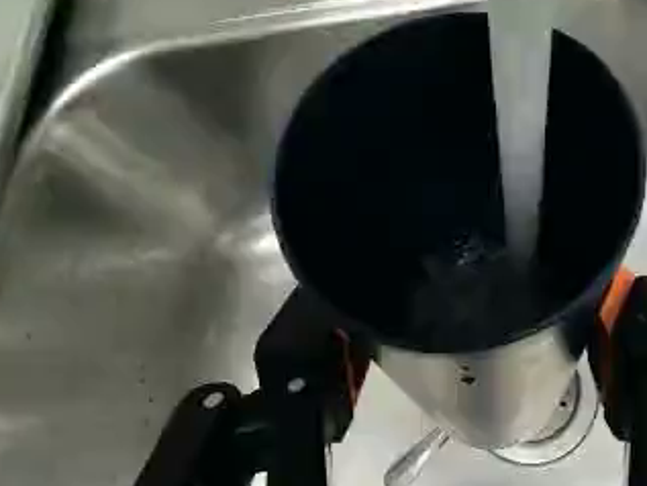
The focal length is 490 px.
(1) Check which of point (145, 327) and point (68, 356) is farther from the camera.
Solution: point (145, 327)
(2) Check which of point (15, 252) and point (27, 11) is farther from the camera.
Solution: point (27, 11)
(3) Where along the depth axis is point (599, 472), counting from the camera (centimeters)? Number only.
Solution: 33.3
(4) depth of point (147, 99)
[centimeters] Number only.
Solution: 34.0
